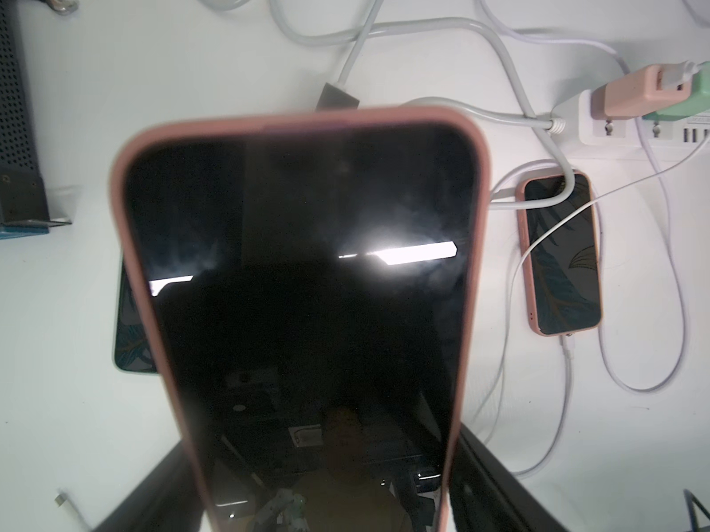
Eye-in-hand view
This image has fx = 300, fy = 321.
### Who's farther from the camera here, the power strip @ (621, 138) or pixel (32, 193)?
The power strip @ (621, 138).

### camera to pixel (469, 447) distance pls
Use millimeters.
83 mm.

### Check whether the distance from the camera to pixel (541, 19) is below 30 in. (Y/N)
Y.

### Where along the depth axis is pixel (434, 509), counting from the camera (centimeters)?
8.5 cm.

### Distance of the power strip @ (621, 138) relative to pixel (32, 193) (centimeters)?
53.0 cm.

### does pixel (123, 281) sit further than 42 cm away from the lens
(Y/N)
N.

